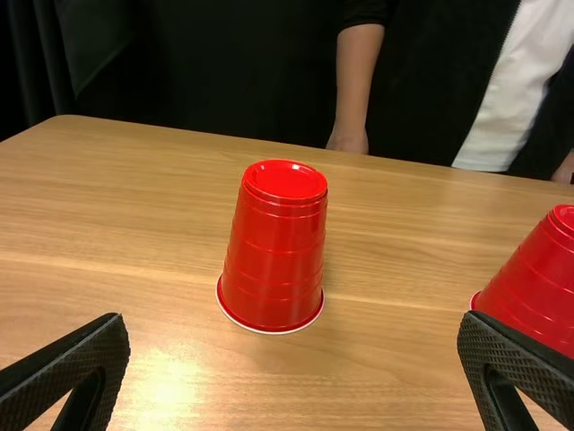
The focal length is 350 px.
Given the point at (422,322) and the point at (36,206), the farther one from the lens is the point at (36,206).
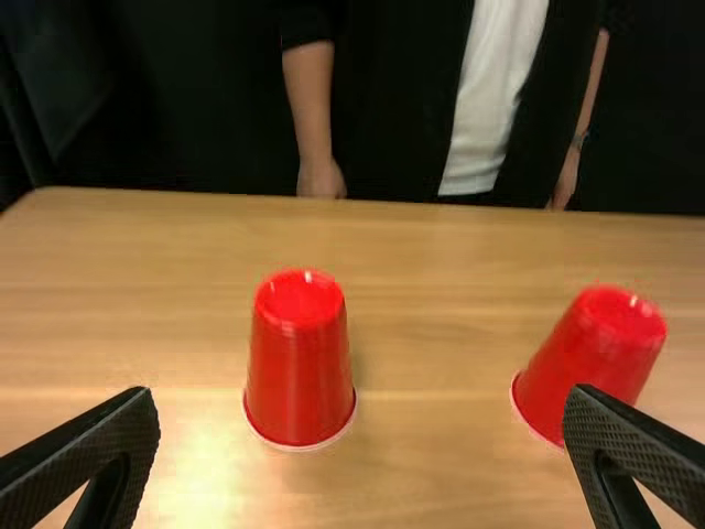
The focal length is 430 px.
Given the point at (388,218) and the point at (28,266), the farther one from the lens is the point at (388,218).
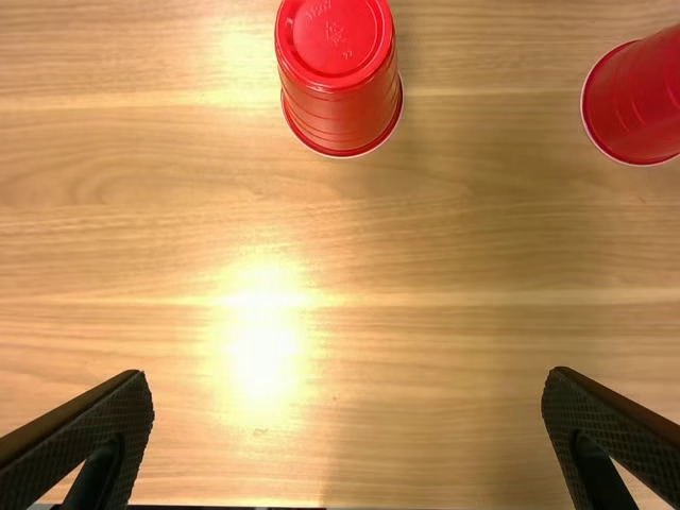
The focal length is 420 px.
Given the point at (317,418) and the point at (663,62), the farther one from the lens is the point at (317,418).
